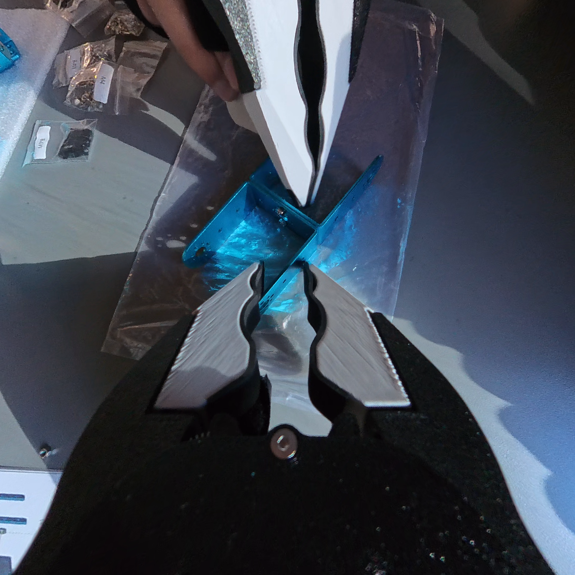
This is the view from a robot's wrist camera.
Looking at this photo, is the point at 107,58 farther from the camera than the point at 51,222?
A: Yes
B: No
-> A: Yes
Distance from camera to the point at 3,112: does it exceed 10 centimeters?
A: Yes
B: No
-> A: Yes
Please compare the point at 470,49 and the point at 516,226 and say which is nearer to the camera.
A: the point at 470,49
B: the point at 516,226
-> B: the point at 516,226
What's the depth of the point at 154,316 in this frame?
A: 16 centimeters
B: 33 centimeters
C: 4 centimeters
D: 8 centimeters
-> A: 16 centimeters
